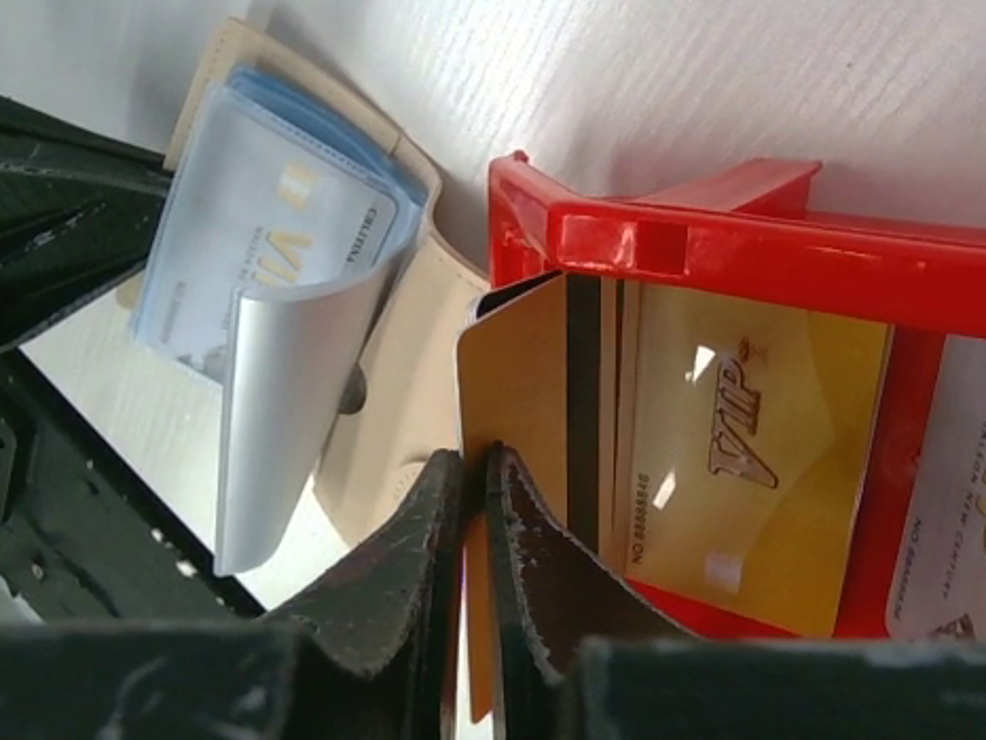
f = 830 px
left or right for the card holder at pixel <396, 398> left
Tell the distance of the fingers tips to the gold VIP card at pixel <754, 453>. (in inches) Around 2.7 in, I'd say.
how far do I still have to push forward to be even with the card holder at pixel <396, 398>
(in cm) Approx. 6.6 cm.
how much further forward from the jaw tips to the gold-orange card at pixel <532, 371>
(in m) Close to 0.008 m.
